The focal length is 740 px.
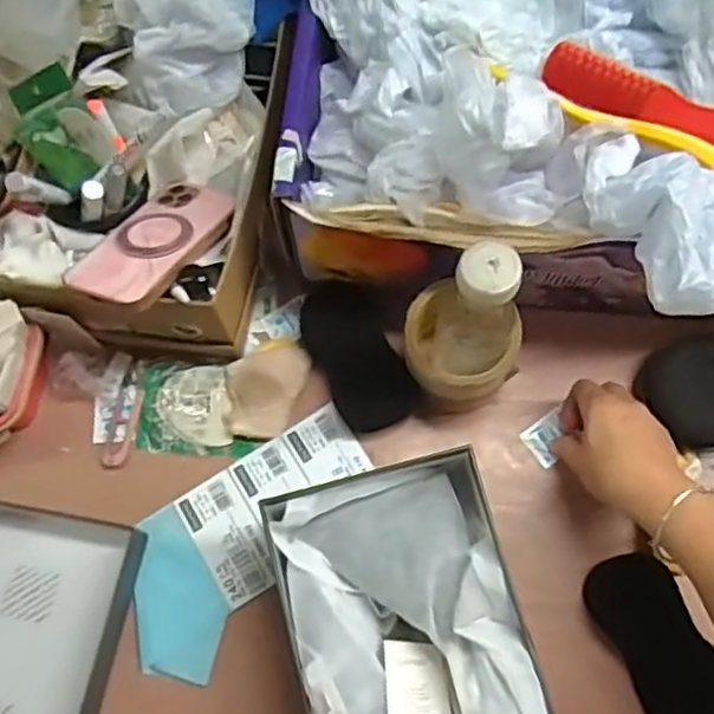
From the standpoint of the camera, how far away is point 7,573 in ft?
1.915

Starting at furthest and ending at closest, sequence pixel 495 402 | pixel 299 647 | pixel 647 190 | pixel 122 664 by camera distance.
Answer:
pixel 495 402 > pixel 122 664 > pixel 299 647 > pixel 647 190

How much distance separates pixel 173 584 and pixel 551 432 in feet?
1.072

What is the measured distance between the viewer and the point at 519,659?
473mm

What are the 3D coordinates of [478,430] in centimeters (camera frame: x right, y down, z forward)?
(10.2, 6.2, 62.3)

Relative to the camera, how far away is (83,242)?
58.5 cm

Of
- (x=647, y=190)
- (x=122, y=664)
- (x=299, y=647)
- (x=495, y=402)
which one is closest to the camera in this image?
(x=647, y=190)

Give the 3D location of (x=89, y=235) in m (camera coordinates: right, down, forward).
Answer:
(-0.211, -0.096, 0.585)

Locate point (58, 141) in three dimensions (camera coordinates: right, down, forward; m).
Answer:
(-0.229, -0.166, 0.569)

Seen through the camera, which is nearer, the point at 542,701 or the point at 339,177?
the point at 542,701

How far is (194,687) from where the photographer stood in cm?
55.0

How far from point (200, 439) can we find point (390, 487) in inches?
6.87

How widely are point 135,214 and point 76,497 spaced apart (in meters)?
0.234

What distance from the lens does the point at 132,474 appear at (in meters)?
0.609

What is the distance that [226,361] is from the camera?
0.641m

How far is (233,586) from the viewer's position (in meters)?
0.579

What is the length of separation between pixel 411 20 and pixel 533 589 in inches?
17.77

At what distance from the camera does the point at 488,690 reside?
46.6 centimetres

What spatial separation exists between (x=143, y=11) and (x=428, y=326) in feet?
1.111

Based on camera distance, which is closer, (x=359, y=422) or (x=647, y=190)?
(x=647, y=190)

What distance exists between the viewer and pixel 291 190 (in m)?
0.530

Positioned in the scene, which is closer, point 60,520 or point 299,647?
point 299,647

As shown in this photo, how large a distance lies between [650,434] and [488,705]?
0.215 meters
